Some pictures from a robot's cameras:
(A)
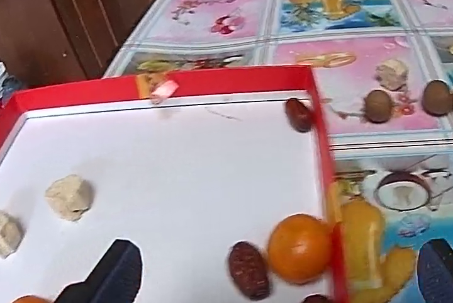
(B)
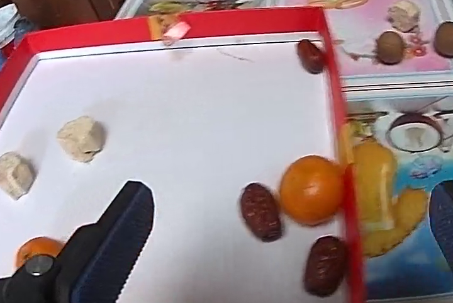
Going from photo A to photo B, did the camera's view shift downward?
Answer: yes
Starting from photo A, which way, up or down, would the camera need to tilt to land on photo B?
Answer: down
